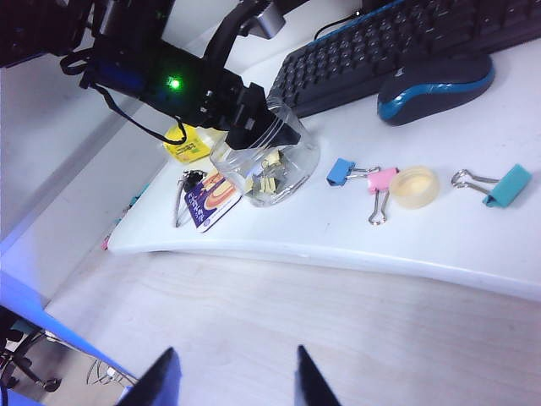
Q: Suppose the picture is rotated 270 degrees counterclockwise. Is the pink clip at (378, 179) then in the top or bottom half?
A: Bottom.
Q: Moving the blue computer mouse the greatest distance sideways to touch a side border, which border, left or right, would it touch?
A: Left.
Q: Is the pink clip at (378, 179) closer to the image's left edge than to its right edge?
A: No.
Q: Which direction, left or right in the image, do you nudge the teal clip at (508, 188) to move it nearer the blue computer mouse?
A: Left.
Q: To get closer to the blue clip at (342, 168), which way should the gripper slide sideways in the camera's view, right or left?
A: Right.
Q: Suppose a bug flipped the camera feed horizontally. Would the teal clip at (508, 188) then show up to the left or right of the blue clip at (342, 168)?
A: Left.
